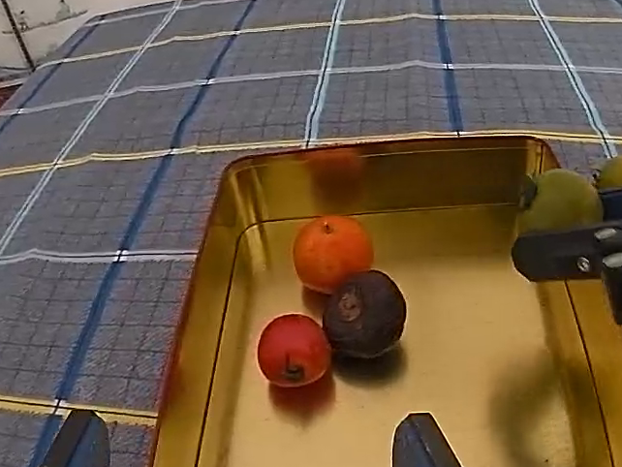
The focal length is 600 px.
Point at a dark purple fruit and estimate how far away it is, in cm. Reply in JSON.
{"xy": [366, 308], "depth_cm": 25.6}
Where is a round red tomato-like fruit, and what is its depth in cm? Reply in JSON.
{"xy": [291, 348], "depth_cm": 24.8}
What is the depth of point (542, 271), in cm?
19.5
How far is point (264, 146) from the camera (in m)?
0.41
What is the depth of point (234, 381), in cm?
27.5
